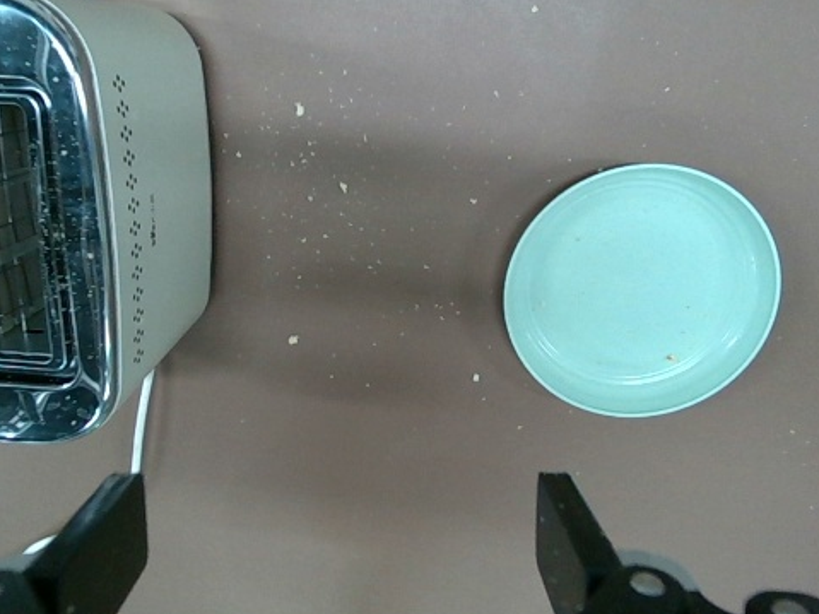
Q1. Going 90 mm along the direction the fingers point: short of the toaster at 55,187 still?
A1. yes

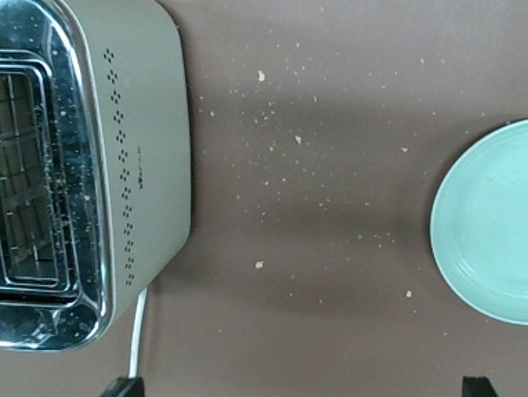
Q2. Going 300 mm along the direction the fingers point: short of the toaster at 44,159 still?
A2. no

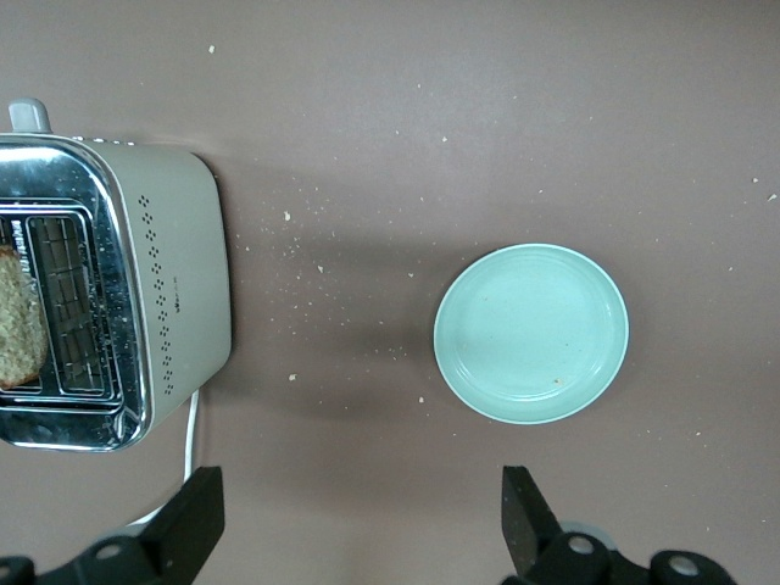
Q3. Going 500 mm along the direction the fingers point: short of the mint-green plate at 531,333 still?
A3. no

